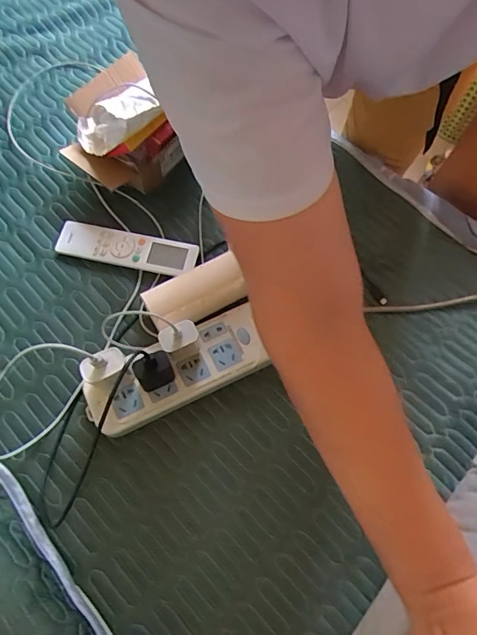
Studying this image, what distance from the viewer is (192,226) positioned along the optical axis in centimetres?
62.7

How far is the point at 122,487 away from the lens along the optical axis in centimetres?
50.6

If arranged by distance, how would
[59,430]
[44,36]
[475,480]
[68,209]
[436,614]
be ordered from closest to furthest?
[436,614]
[475,480]
[59,430]
[68,209]
[44,36]

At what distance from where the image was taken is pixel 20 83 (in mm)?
754

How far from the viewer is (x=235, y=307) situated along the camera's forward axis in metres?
0.55

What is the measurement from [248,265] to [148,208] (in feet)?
1.17

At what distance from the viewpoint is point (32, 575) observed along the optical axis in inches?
16.82

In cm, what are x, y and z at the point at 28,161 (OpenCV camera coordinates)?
(-32.2, -23.9, 67.8)

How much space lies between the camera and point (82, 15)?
2.673 feet

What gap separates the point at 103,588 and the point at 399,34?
0.54m

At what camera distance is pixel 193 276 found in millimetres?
570

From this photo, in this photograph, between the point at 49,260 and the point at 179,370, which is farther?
the point at 49,260

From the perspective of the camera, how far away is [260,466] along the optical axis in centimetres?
49.9

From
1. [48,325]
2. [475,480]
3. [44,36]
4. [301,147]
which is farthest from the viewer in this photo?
[44,36]

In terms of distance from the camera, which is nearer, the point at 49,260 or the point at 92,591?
the point at 92,591

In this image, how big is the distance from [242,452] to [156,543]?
13.3 cm

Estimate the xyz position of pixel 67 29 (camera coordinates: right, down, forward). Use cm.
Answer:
(-31.0, -52.2, 80.0)

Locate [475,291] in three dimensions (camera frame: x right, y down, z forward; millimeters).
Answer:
(323, -36, 603)

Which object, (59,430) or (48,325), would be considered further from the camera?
(48,325)

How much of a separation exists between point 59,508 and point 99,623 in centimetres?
12.0

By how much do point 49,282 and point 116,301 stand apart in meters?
0.10

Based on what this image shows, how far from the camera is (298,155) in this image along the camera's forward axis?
25.4 centimetres

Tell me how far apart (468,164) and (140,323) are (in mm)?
504
